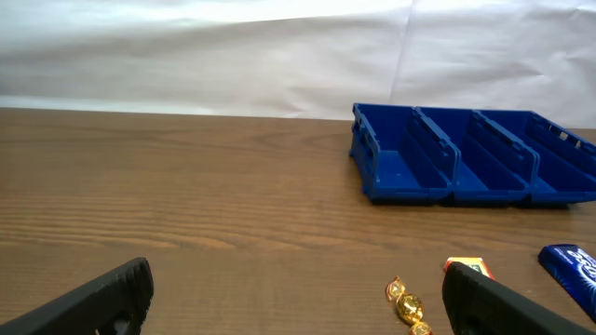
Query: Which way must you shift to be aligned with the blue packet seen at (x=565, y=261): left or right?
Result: right
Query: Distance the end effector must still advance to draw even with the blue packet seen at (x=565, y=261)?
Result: approx. 16.7 cm
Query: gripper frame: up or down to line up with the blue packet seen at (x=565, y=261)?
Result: down
